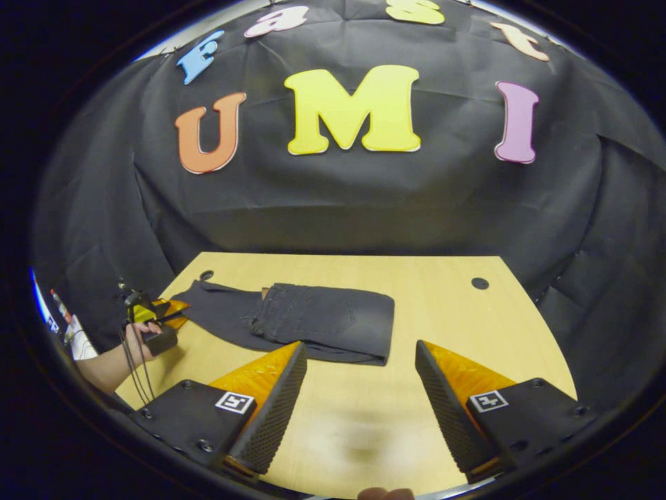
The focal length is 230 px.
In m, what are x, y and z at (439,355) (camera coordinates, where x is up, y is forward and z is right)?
(-0.073, 0.108, 0.063)

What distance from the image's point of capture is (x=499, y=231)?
1.935 feet

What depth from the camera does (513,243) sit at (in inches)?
23.59

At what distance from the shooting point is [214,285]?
0.603 m

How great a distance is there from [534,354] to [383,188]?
0.627 m

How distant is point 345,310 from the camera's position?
1.498 feet

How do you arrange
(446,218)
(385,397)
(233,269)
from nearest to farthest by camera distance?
(385,397) < (446,218) < (233,269)

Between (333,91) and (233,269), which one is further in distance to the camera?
(233,269)

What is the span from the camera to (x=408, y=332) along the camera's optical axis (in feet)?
1.399

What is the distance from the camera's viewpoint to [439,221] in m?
0.609

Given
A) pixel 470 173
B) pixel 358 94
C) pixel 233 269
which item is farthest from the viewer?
pixel 233 269

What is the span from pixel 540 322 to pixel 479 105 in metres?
0.692

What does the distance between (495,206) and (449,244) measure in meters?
0.216

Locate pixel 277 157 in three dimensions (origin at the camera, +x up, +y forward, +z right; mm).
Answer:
(306, 583, -168)

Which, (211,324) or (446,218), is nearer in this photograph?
(211,324)

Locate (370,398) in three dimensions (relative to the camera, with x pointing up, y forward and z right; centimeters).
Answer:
(-29.6, 30.3, 5.7)

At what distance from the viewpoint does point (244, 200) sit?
67.2 centimetres

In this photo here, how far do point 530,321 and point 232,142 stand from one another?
1029 mm

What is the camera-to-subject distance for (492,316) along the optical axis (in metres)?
0.415

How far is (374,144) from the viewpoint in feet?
1.682

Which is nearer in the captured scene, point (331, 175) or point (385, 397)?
point (385, 397)

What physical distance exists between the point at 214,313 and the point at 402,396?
1.619 feet

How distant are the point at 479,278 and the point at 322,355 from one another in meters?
0.509
